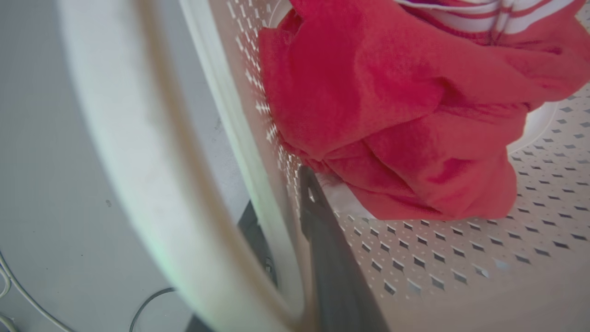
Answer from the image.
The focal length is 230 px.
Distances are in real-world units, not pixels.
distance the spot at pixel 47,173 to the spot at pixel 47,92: 5.6in.
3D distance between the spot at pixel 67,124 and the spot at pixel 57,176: 3.9in.
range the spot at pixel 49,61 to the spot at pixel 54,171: 7.6in.
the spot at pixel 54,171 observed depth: 15.3in.
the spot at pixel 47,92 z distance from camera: 14.5in.
